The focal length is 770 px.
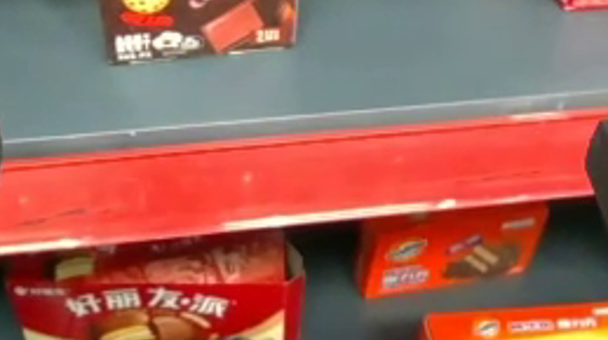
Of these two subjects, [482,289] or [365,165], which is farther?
[482,289]

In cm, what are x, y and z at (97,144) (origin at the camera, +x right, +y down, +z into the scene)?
(-8.9, -1.1, 32.4)

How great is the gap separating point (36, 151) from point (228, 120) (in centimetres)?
8.4

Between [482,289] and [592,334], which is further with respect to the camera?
[482,289]

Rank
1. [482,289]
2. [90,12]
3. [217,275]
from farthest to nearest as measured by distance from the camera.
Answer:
[482,289], [217,275], [90,12]

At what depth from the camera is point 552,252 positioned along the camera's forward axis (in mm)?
836

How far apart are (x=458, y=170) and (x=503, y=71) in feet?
0.18

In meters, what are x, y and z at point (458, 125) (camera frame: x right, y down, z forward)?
(0.072, -0.021, 0.369)

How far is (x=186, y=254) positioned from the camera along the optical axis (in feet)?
2.09

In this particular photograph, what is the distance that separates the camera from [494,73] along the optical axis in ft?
1.27

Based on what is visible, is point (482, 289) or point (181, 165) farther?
point (482, 289)

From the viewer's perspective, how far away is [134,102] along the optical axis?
339 millimetres

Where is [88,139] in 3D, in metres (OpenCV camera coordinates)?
(-0.093, -0.013, 0.322)

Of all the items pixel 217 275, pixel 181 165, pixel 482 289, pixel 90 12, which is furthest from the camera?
pixel 482 289

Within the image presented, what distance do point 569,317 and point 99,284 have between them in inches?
15.69

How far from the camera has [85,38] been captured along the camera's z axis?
1.217 ft

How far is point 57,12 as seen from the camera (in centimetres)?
38.4

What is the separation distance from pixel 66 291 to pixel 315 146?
0.35 metres

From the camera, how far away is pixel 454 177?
14.92 inches

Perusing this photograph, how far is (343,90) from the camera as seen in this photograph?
1.189 ft

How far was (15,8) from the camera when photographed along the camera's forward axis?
385 millimetres

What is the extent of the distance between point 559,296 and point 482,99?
489 millimetres

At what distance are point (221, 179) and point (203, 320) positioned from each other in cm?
35.3
